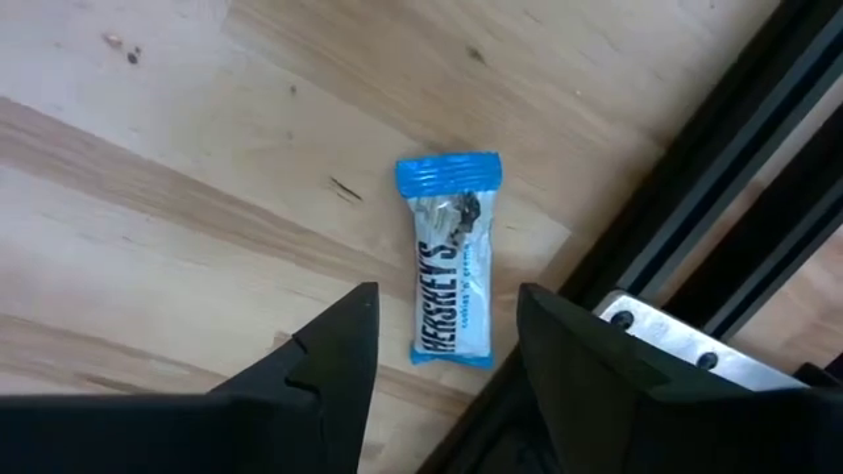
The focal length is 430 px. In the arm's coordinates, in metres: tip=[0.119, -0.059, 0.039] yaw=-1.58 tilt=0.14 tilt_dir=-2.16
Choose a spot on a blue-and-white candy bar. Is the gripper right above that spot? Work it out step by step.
Blue-and-white candy bar: pixel (453, 257)
Going straight down, the gripper lands at: (438, 243)
Gap right in the image ≈ 0.005 m
Gap up in the image ≈ -0.005 m
Image right, in the arm's axes = (cos(yaw), sin(yaw)) = (cos(-1.58), sin(-1.58)) = (-0.009, -1.000)
Image up, in the arm's axes = (-sin(yaw), cos(yaw)) = (1.000, -0.009)
Move = gap right × image right + gap up × image up = 0.005 × (-0.009, -1.000) + (-0.005) × (1.000, -0.009) = (-0.005, -0.005) m
Goal = tip + move = (0.119, -0.059) + (-0.005, -0.005) = (0.114, -0.064) m
Length of the move = √((-0.005)² + (-0.005)²) = 0.007 m
Lined up (within 0.02 m)? 0.007 < 0.02, so yes
